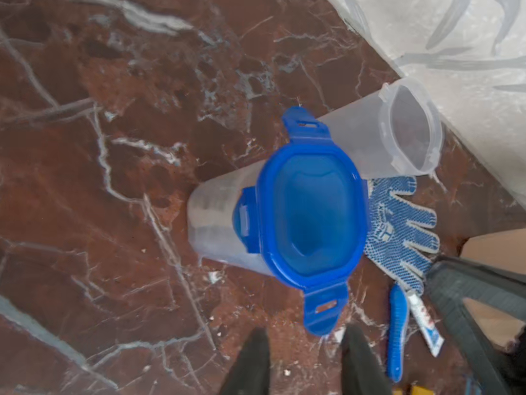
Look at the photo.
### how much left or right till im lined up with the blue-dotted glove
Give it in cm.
13.4 to the right

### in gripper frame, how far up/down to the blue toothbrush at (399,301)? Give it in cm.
26.5 down

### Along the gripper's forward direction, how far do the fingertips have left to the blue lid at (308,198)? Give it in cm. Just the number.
10.4

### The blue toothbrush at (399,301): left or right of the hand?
right

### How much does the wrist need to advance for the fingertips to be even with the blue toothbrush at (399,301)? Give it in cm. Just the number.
24.2

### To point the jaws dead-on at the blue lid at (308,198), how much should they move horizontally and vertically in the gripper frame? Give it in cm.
0.3 to the right; 2.2 down

